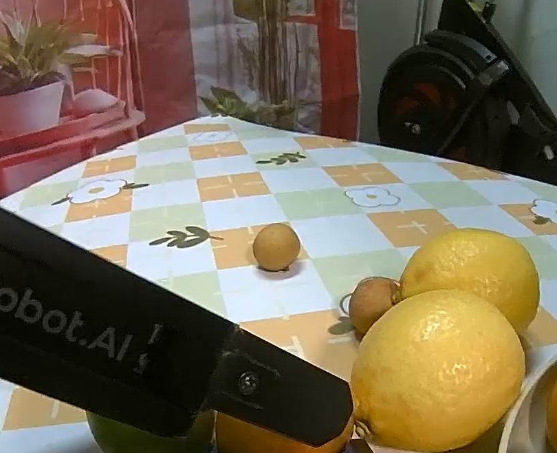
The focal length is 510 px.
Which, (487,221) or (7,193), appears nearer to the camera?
(487,221)

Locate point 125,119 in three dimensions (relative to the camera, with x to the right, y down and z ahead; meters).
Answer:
(-0.294, -0.217, 0.961)

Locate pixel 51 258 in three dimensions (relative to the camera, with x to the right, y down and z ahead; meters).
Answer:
(-0.026, 0.003, 0.054)

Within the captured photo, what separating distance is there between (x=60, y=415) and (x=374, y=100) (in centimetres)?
149.5

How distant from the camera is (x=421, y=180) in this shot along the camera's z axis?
0.428 metres

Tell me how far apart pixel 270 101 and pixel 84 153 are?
1.314ft

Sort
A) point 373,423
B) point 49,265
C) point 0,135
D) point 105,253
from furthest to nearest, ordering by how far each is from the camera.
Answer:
1. point 0,135
2. point 105,253
3. point 373,423
4. point 49,265

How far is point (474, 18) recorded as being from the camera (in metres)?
1.102

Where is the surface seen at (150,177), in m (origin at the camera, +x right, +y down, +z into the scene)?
(-0.116, -0.047, 0.459)

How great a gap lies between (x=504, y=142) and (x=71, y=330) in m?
1.246

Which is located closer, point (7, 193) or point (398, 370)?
point (398, 370)

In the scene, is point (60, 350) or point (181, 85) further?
point (181, 85)

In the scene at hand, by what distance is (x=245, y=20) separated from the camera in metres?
0.997

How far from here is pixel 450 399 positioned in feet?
0.484

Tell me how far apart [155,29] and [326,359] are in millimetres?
866

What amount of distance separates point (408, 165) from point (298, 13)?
2.326 ft

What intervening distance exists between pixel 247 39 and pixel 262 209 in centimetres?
74.4

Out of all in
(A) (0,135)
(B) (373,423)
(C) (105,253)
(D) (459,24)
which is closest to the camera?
(B) (373,423)

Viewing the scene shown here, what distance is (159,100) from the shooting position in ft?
3.209

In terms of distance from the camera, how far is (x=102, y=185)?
450mm

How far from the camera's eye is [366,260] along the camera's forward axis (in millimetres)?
301

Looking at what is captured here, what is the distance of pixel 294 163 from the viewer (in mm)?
470

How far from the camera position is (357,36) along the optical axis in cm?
112.0
